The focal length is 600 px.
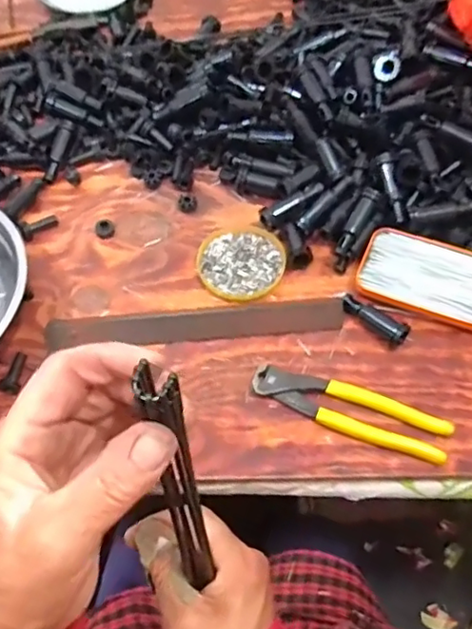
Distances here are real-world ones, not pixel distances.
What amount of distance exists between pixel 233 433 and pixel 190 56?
0.467 metres

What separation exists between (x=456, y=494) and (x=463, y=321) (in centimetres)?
15.3

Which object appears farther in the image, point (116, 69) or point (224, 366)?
point (116, 69)

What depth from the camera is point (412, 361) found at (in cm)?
52.9

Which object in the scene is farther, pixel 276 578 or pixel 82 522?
pixel 276 578

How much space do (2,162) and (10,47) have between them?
186mm

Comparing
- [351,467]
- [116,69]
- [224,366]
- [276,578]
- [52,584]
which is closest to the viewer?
[52,584]

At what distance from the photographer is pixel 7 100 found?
716 millimetres

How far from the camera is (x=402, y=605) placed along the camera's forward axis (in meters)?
1.105

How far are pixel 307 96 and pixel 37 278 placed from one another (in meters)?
0.331

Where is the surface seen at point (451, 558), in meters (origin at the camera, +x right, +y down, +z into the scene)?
(0.421, 0.477, 1.122)

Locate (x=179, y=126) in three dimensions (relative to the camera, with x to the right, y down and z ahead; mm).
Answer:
(-60, -194, 652)

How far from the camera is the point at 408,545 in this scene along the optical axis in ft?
3.736

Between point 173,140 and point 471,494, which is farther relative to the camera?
point 173,140

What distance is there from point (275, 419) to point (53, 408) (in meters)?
0.284

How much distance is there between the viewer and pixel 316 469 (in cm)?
48.1

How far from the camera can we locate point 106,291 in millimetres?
583

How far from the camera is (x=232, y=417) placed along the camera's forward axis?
1.654 feet

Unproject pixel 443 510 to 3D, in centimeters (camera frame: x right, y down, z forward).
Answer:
(41.2, 39.0, 114.9)

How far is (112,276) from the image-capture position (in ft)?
1.947

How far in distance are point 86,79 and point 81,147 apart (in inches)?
3.37

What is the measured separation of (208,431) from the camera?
49.6 cm

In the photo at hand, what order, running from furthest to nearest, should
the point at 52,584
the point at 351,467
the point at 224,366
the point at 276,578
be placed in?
the point at 276,578 > the point at 224,366 > the point at 351,467 > the point at 52,584
